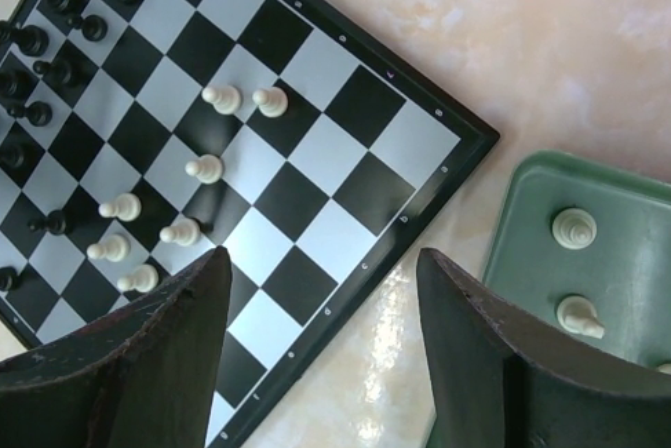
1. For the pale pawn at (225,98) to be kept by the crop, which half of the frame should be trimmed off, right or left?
right
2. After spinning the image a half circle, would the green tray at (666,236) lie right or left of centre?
left
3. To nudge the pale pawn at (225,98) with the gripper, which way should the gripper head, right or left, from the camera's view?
left
